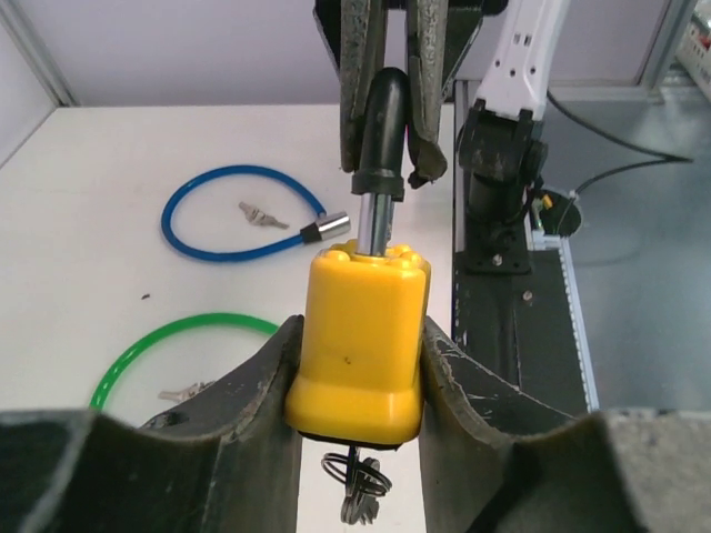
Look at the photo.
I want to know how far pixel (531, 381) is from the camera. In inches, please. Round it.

approx. 17 inches

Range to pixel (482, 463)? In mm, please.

approx. 60 millimetres

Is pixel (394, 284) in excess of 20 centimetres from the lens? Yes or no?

no

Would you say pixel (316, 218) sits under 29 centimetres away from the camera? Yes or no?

no

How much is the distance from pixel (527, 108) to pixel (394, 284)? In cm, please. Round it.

approx. 42 centimetres

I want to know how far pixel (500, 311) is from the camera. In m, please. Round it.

approx. 0.50 metres

